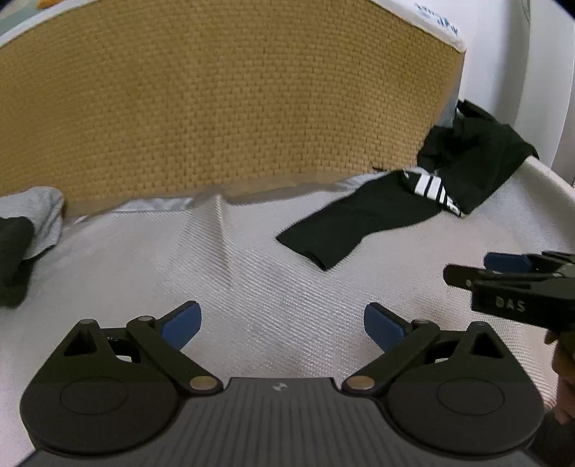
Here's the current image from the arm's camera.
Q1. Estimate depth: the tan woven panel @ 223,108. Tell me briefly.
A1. Its depth is about 37.9cm.

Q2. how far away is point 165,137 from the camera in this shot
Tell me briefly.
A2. It's about 37.6cm away.

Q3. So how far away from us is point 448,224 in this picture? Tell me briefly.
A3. It's about 40.6cm away.

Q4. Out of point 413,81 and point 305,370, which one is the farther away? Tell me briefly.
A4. Point 413,81 is deeper.

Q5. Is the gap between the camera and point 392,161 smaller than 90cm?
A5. yes

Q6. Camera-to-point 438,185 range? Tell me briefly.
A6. 45.9cm or so.

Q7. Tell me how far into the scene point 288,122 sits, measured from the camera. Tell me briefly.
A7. It's about 42.1cm away.

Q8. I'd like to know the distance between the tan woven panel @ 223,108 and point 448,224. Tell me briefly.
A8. Around 42.7cm, point to point.

